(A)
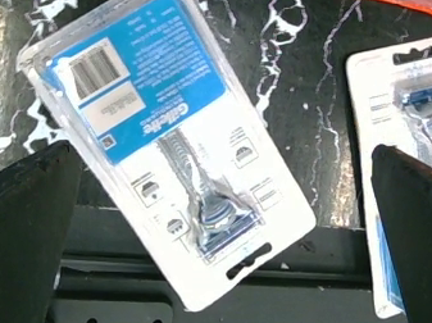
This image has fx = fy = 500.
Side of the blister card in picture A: left.
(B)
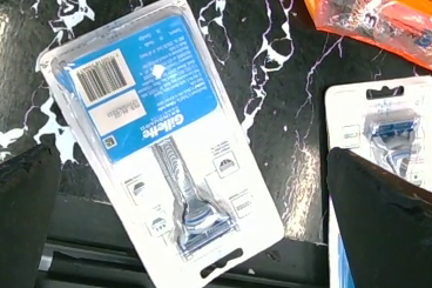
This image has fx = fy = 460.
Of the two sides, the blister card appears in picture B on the left.
